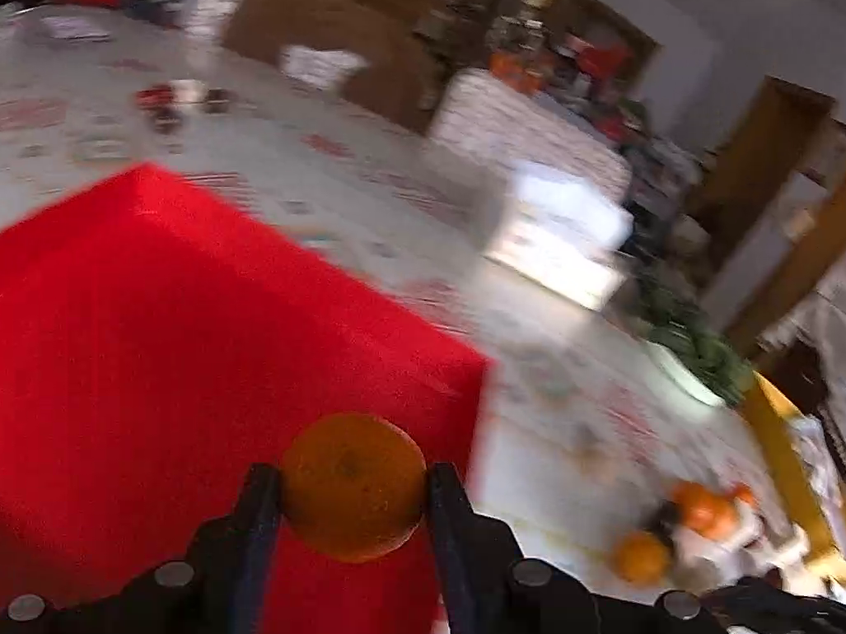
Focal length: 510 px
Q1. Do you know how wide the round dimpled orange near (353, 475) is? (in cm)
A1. 3 cm.

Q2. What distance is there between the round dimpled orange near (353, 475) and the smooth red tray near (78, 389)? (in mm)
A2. 136 mm.

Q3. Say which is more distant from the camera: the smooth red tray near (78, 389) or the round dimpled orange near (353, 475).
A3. The smooth red tray.

